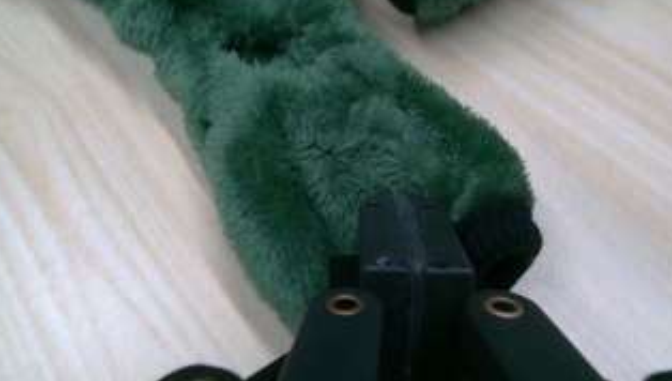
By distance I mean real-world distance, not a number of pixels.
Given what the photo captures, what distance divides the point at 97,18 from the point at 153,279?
0.10 metres

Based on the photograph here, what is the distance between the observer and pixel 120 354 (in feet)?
0.36

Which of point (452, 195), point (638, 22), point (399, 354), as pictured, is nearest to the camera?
point (399, 354)

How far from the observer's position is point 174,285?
0.381ft

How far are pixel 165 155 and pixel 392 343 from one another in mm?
89

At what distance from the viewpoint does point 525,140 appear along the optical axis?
0.419ft

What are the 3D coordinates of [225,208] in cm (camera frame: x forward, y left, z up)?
(9.5, 2.2, -0.4)

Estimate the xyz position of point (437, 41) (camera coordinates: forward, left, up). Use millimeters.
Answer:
(145, -32, 46)

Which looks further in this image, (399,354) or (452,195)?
(452,195)

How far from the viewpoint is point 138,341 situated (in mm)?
111

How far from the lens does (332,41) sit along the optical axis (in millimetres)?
118

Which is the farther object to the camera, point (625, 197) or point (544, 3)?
point (544, 3)

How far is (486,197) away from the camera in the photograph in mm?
92

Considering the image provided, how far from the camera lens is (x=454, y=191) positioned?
9.5 centimetres

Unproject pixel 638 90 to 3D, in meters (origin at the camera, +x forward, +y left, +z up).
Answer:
(0.132, -0.088, 0.029)

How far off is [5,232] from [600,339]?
152 millimetres

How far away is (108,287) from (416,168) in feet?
0.27

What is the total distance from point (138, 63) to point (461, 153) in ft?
0.35

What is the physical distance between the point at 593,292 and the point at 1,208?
0.510 feet

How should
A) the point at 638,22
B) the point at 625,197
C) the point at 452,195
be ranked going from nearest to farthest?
the point at 452,195
the point at 625,197
the point at 638,22

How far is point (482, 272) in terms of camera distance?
87mm

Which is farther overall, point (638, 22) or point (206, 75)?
point (638, 22)

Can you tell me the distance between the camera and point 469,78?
0.14 metres
